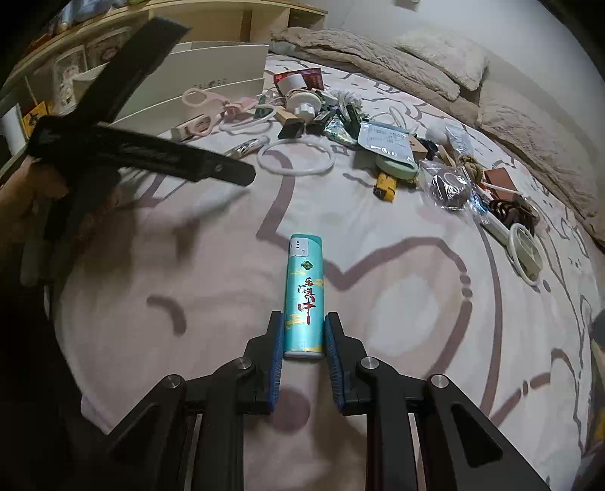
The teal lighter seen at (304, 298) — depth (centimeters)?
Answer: about 12.6 cm
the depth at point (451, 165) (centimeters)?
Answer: about 25.9 cm
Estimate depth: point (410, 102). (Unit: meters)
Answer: about 0.499 m
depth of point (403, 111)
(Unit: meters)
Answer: about 0.422 m
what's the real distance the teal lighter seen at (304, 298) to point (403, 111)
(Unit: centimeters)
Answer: about 52.1 cm
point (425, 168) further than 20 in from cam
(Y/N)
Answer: N
